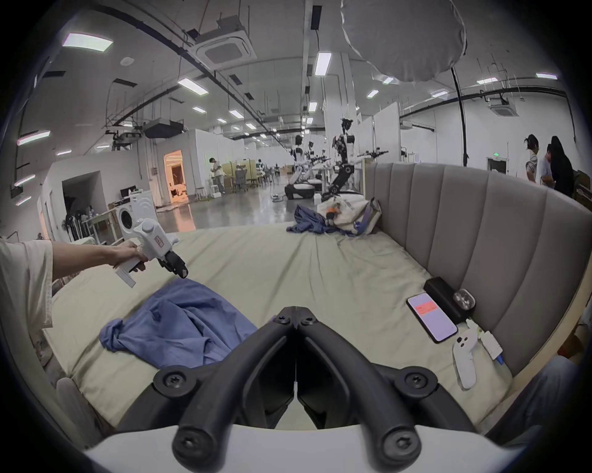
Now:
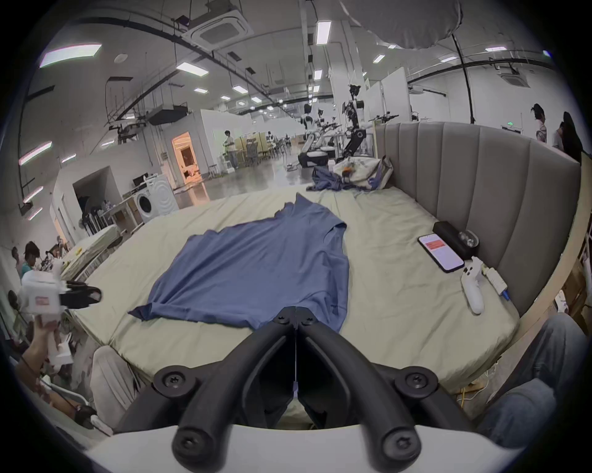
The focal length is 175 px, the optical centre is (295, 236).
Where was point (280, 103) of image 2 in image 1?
[274, 131]
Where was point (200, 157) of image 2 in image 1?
[189, 177]
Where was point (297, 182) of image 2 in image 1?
[282, 215]
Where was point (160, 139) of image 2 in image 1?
[153, 153]
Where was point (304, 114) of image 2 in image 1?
[295, 145]
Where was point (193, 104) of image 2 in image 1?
[189, 123]
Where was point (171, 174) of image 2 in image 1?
[158, 190]
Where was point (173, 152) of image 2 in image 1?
[164, 169]
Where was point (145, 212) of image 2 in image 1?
[126, 228]
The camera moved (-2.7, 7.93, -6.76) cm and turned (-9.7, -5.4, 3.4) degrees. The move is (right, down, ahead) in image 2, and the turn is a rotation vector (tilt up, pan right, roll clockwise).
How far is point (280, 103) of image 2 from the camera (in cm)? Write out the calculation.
In image 1: (274, 131)
Lens distortion: too large to triangulate
Depth: about 589.7 cm
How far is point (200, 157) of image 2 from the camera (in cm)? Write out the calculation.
In image 1: (189, 177)
Lens distortion: too large to triangulate
Depth: about 608.3 cm
